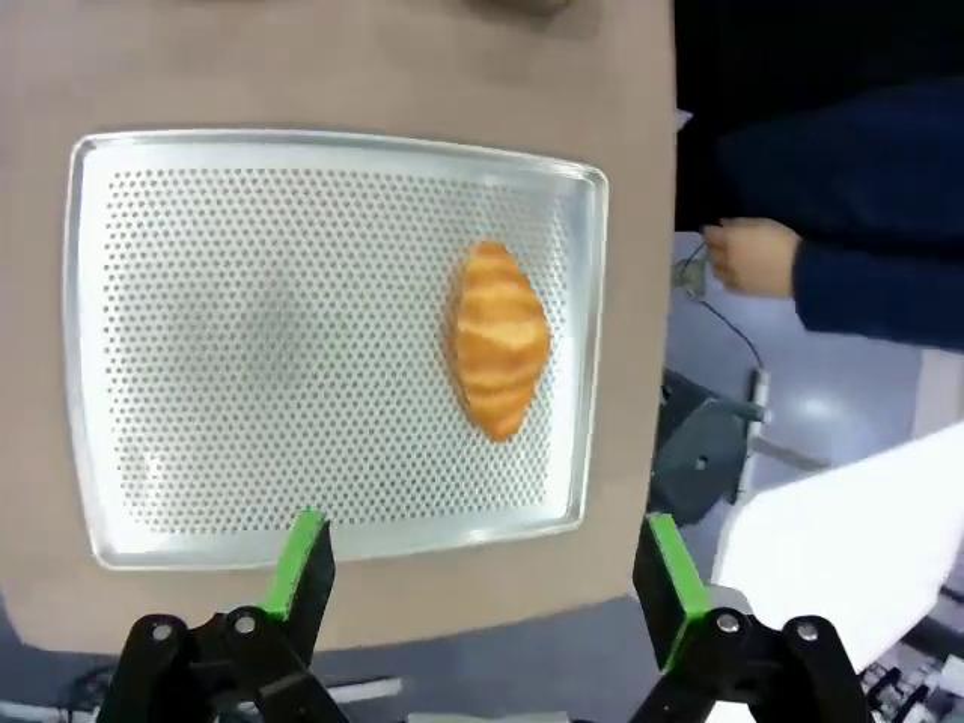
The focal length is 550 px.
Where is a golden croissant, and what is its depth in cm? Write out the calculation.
Position in the image: (500, 317)
Edges: (501, 244), (501, 440)
Apparent span = 440 - 244 = 196 px
Physical span ~ 14.2 cm
Distance from the camera = focal length * physical span / apparent span = 550 * 14.2 / 196 = 39.8 cm
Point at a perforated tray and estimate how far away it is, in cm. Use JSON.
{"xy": [259, 277], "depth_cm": 34.6}
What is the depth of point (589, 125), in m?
0.42
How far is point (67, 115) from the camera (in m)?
0.27
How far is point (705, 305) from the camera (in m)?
1.65
